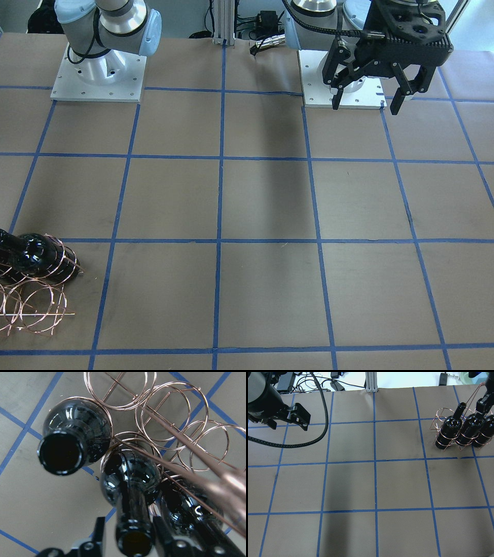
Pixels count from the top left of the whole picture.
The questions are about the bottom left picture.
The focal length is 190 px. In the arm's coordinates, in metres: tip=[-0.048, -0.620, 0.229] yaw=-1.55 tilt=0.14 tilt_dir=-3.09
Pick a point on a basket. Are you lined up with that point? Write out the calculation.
Basket: at (118, 383)
Going straight down, the gripper lands at: (129, 528)
Gap right in the picture ≈ -0.003 m
Gap up in the picture ≈ 0.145 m
Picture right, in the arm's axes = (cos(yaw), sin(yaw)) = (cos(-1.55), sin(-1.55)) = (0.021, -1.000)
Picture up, in the arm's axes = (-sin(yaw), cos(yaw)) = (1.000, 0.021)
Move = gap right × picture right + gap up × picture up = -0.003 × (0.021, -1.000) + 0.145 × (1.000, 0.021) = (0.145, 0.006) m
New position = tip + move = (-0.048, -0.620) + (0.145, 0.006) = (0.097, -0.614) m
Distance to move = √(0.145² + 0.006²) = 0.145 m
Lined up (within 0.02 m)? 0.145 ≥ 0.02, so no
